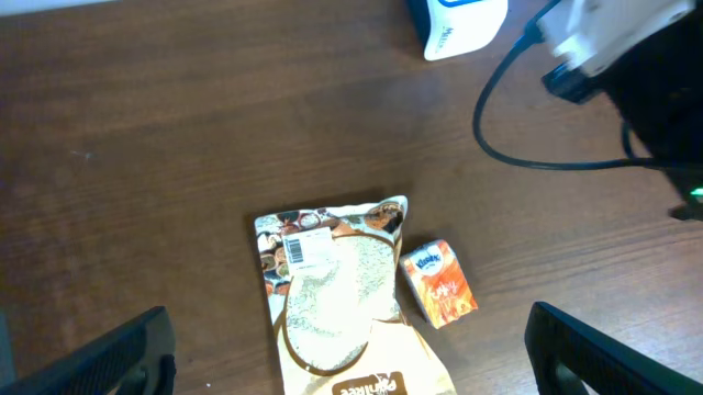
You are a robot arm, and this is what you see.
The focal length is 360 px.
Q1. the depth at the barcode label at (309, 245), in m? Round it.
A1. It's roughly 0.36 m from the lens.

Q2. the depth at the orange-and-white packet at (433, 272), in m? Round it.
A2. It's roughly 0.35 m from the lens.

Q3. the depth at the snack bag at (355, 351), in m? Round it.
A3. It's roughly 0.34 m from the lens.

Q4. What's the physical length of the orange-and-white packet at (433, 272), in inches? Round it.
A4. 3 in or so.

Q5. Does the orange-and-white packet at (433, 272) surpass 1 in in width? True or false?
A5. true

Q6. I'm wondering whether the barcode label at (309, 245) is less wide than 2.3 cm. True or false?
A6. false

